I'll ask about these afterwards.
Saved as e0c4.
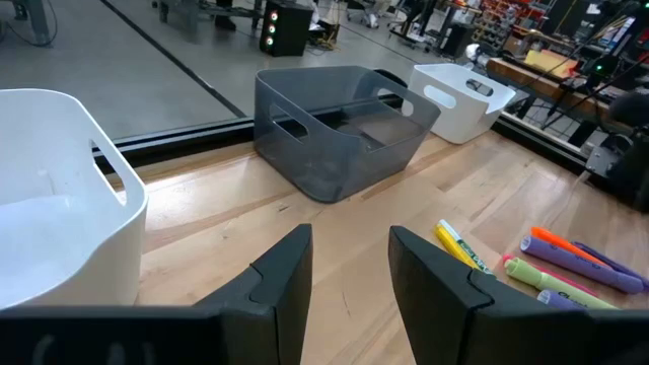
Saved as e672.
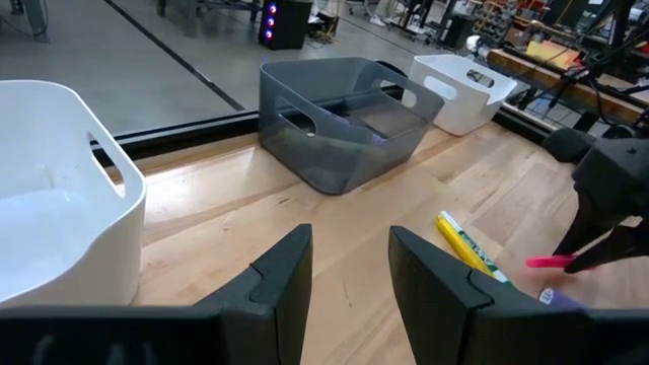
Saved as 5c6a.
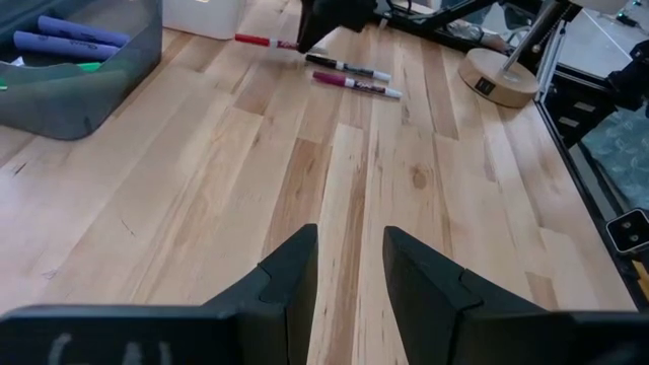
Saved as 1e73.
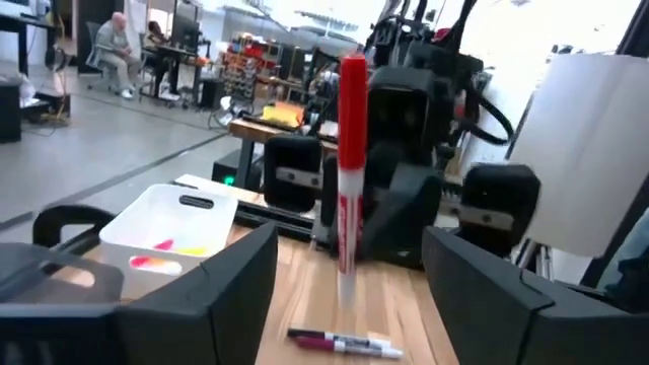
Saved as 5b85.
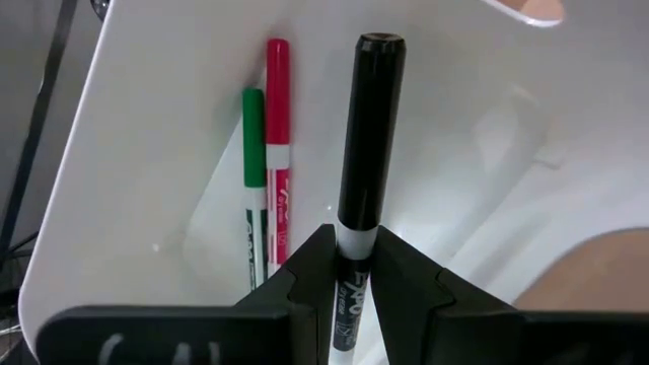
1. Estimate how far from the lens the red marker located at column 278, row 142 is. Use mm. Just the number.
152
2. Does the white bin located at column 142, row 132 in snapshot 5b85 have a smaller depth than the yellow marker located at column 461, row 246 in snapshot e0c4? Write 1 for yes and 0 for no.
1
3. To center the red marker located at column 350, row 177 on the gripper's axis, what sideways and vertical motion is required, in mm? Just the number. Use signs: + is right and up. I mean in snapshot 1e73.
[0, 11]
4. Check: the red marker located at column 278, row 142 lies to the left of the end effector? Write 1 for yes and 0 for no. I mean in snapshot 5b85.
1
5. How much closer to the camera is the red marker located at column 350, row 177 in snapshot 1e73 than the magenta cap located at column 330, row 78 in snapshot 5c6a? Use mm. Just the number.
330
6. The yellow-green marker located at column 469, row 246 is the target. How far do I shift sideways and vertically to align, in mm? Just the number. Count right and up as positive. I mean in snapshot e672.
[122, -103]
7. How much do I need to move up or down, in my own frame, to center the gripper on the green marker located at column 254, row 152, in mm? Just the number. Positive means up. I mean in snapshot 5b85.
16
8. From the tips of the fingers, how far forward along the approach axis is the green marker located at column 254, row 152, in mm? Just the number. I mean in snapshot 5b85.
56
